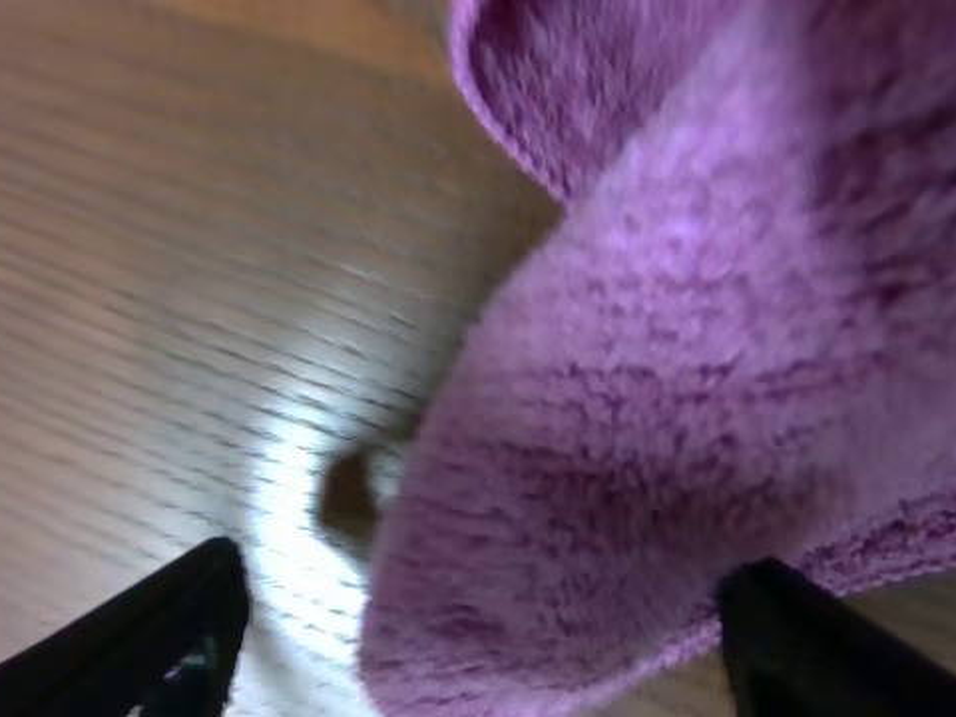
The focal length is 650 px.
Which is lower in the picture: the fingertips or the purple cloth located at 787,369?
the fingertips
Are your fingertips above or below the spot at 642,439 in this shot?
below
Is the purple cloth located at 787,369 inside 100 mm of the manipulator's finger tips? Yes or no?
yes
